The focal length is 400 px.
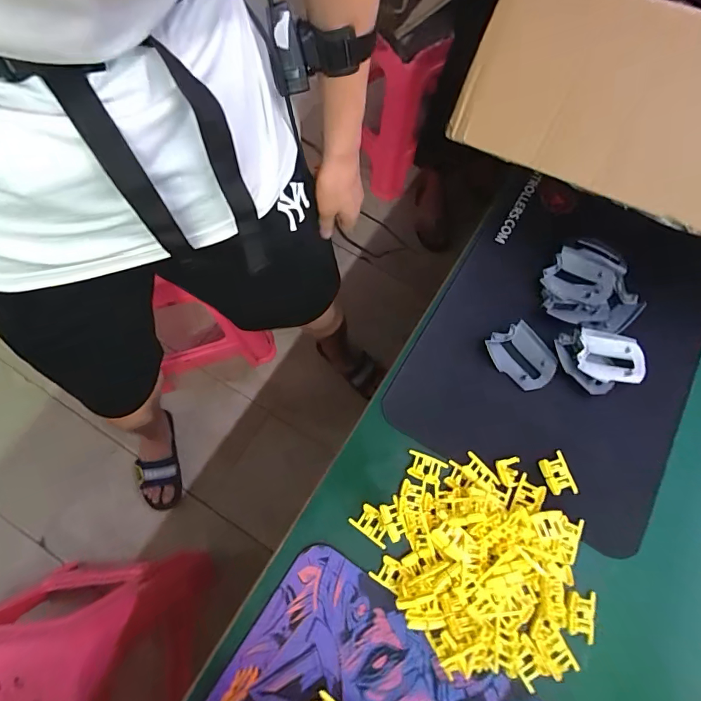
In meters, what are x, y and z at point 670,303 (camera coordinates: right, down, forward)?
(0.398, -0.059, 0.501)

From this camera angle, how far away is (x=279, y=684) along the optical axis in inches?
14.46

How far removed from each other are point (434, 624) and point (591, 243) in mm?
498

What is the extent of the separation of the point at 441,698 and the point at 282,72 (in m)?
0.60

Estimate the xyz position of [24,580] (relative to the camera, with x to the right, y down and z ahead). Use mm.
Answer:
(-868, 613, 1073)

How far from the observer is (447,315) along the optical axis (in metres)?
0.52

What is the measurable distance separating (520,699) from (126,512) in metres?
1.05

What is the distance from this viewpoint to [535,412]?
1.521ft

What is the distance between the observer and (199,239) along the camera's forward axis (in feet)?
1.36

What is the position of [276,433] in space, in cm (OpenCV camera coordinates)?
(-21.0, 23.3, 113.7)

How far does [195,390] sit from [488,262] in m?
0.96

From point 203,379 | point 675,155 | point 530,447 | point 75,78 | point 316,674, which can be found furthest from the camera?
point 203,379

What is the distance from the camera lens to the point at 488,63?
448mm

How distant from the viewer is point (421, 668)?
0.37m

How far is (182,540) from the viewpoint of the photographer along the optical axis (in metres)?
1.06

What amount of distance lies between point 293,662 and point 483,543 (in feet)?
0.69

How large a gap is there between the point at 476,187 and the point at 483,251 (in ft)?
2.82

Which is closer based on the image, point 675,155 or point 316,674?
point 316,674

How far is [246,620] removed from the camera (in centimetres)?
39.0

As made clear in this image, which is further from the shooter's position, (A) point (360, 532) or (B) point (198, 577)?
(B) point (198, 577)

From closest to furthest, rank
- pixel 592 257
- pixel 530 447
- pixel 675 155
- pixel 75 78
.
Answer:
pixel 75 78, pixel 530 447, pixel 592 257, pixel 675 155

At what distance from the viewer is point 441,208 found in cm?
138.6

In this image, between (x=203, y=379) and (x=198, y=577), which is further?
(x=203, y=379)
